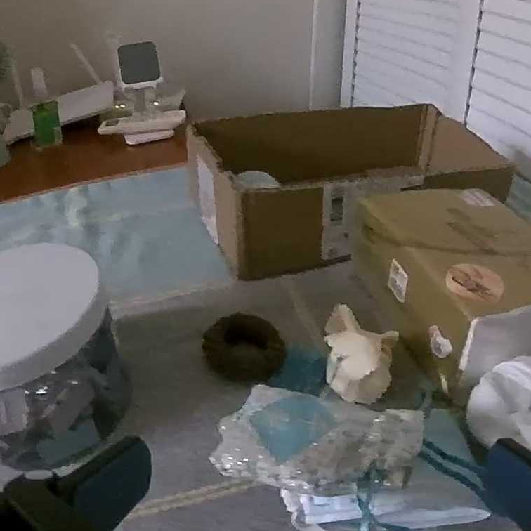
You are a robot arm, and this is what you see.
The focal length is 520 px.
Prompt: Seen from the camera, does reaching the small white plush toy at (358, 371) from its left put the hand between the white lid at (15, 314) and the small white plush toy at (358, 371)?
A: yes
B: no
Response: A

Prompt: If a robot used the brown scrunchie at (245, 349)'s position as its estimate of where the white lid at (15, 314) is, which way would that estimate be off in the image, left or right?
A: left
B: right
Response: B

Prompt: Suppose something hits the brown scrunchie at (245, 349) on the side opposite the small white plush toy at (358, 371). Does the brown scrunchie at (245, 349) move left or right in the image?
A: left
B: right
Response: B

